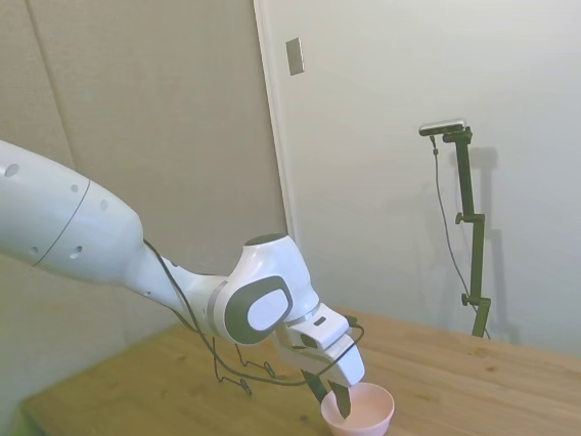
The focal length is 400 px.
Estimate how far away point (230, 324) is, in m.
0.540
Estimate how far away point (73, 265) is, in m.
0.417
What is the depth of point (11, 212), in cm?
37.5
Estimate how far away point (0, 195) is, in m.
0.369
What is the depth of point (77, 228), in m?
0.404
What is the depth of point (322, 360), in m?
0.642
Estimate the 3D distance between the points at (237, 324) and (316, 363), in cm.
18.4
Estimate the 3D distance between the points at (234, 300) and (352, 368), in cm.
21.1
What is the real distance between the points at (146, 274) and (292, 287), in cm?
20.7
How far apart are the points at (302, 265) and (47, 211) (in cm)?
34.1
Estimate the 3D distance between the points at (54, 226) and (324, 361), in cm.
41.7
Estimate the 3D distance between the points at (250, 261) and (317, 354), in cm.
19.3
